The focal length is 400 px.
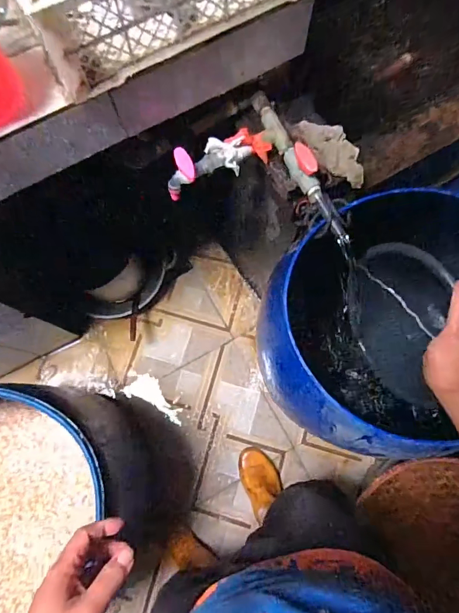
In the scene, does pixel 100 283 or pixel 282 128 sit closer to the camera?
pixel 282 128

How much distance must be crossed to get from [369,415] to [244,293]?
2.281ft

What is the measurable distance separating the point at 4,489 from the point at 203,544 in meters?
0.57

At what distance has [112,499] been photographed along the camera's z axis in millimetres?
1201

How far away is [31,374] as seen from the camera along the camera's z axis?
126.3cm

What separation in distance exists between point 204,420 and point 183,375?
0.541 feet

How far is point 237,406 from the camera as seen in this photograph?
1302 mm

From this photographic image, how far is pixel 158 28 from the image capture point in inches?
20.10

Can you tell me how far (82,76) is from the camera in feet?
1.68

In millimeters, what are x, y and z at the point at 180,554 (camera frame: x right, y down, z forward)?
(-137, 692, 1107)

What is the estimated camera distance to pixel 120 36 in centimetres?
49.4

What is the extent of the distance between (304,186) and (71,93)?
367mm

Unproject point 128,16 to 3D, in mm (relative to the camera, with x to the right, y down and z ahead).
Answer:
(-119, -343, 475)

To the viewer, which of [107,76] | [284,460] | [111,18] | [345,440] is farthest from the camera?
[284,460]

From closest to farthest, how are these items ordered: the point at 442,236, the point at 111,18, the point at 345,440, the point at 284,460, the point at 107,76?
the point at 111,18, the point at 107,76, the point at 345,440, the point at 442,236, the point at 284,460

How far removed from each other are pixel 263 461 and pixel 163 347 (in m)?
0.49

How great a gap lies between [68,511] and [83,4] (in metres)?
1.03

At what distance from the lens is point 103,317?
1.33 meters

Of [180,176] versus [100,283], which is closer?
[180,176]

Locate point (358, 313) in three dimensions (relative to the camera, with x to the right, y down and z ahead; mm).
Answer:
(276, 15, 858)

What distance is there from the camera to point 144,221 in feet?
4.19

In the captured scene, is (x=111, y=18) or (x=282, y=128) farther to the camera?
(x=282, y=128)

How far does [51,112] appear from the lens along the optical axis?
52.7cm
